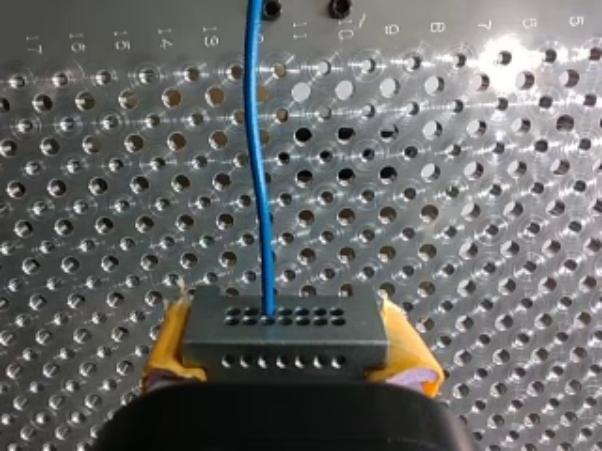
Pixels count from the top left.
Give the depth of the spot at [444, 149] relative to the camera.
Approximately 271 mm
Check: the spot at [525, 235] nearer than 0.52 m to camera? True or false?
True
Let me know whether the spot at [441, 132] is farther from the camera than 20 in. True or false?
False
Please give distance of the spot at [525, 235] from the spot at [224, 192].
Approximately 149 mm
